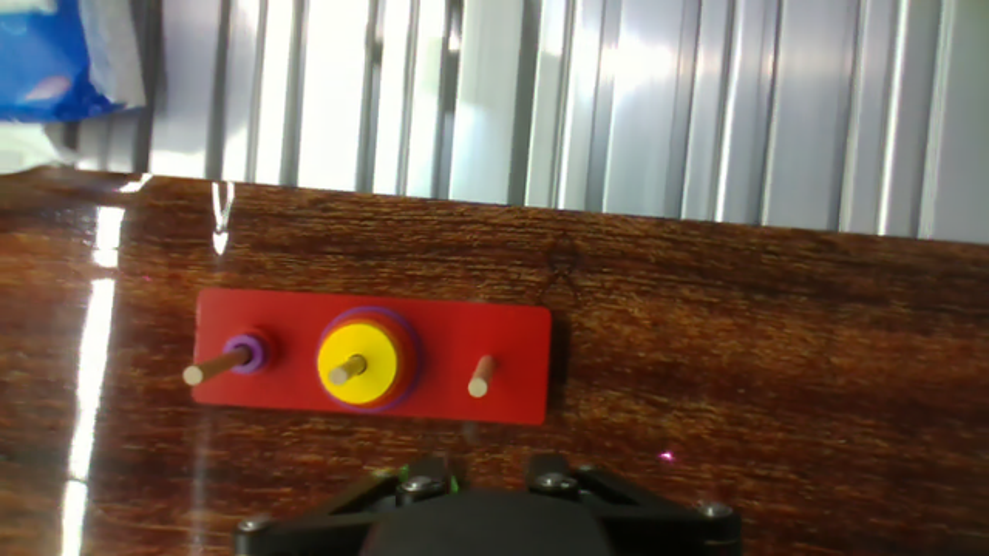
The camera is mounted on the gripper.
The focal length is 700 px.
Does the yellow disc at (359, 339) measure wider than 2cm across? (Y/N)
Y
